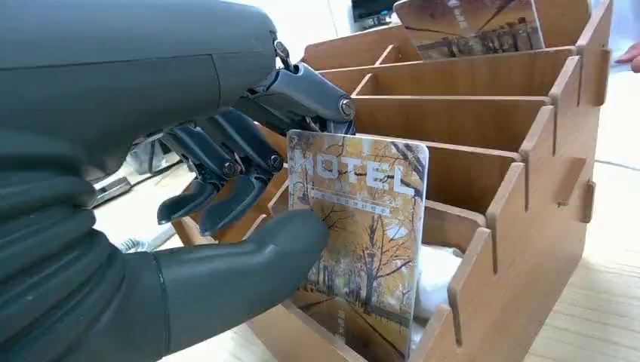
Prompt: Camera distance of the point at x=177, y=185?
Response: The point at x=177, y=185 sits about 20.2in away.

